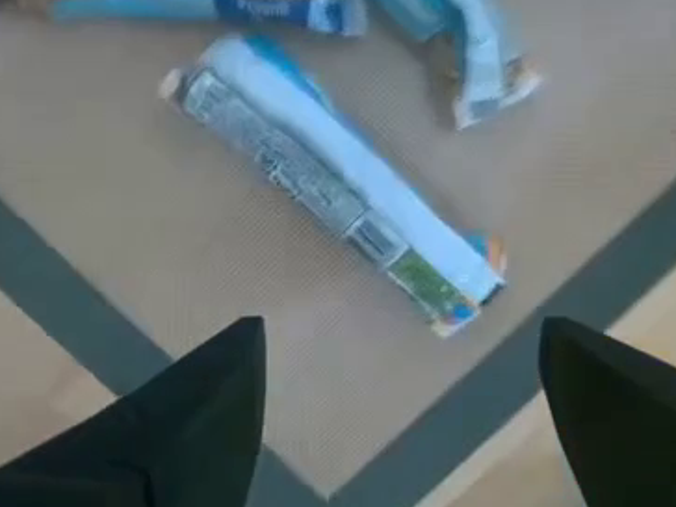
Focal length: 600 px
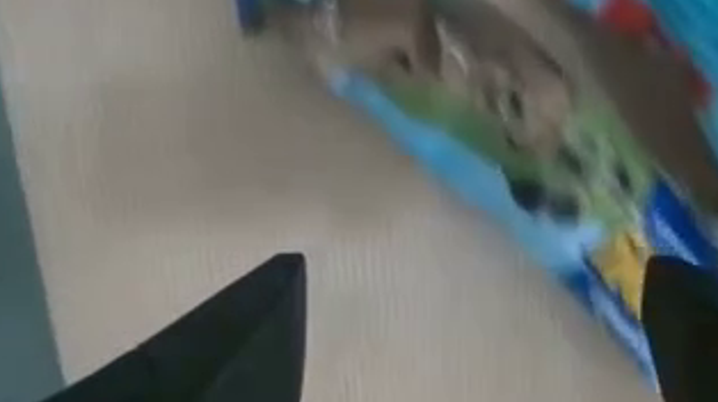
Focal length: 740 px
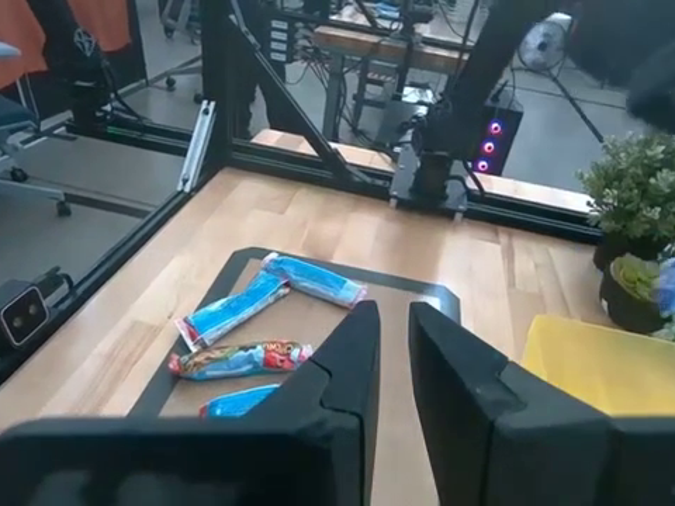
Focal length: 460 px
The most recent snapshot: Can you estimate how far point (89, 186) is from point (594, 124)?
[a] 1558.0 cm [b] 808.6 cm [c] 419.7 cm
[c]
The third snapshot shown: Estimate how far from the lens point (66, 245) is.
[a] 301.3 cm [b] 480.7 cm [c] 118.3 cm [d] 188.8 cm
[d]
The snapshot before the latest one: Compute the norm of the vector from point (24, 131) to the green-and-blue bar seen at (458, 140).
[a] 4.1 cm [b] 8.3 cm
[b]
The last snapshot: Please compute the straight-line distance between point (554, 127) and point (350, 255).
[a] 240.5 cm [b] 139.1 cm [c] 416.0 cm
[c]
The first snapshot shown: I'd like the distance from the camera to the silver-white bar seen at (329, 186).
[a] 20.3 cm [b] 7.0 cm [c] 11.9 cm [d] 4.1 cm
[a]
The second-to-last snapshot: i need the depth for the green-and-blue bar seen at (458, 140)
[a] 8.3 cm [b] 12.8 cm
[b]
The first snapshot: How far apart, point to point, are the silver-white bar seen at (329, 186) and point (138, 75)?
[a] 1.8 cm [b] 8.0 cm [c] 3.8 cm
[b]
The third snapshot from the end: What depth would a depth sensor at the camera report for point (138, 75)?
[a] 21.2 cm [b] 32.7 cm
[a]
